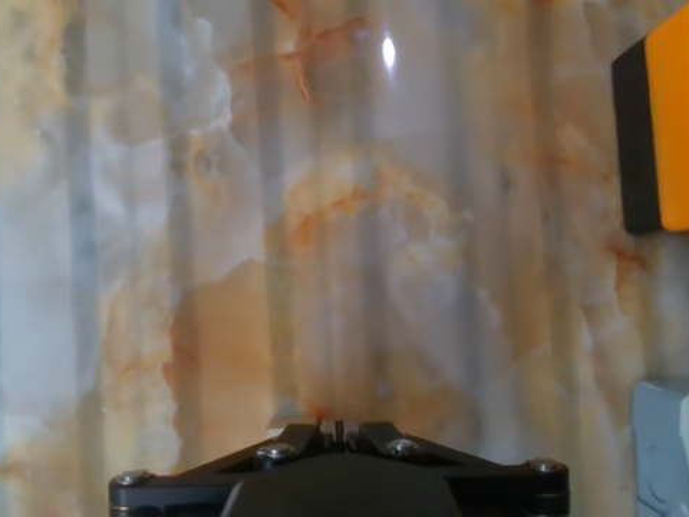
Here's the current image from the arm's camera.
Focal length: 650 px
depth reading for the point at (325, 138) (cm) ... 28
the point at (428, 52) distance from viewpoint (cm) ... 28
sensor-to-point at (292, 270) distance (cm) ... 28
direct distance the point at (292, 270)–the point at (428, 52) (cm) ... 11
the point at (616, 29) depth estimate (cm) ... 28
distance camera to the point at (88, 79) (cm) ... 28
est. distance the point at (616, 29) to the point at (88, 434) (cm) ... 28
